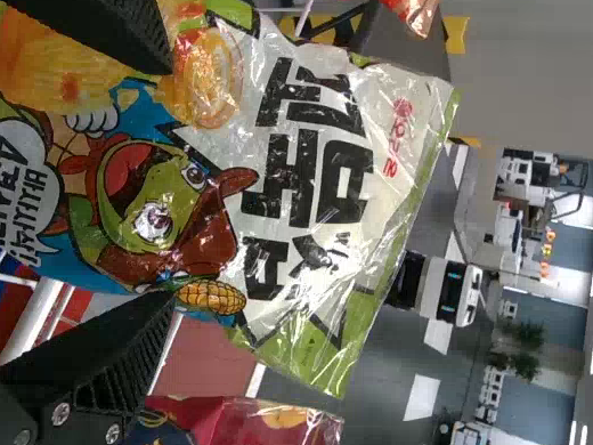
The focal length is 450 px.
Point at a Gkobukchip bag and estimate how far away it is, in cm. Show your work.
Pixel: (250, 183)
Edge pixels: (129, 291), (246, 6)
Size in pixels = sqrt((246 - 129)^2 + (291 - 6)^2) = 308 px
Actual size: about 13.4 cm
Depth = focal length * actual size / size in pixels = 450 * 13.4 / 308 = 19.6 cm
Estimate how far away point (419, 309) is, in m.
3.550
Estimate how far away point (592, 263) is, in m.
6.471
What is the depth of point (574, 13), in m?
1.456
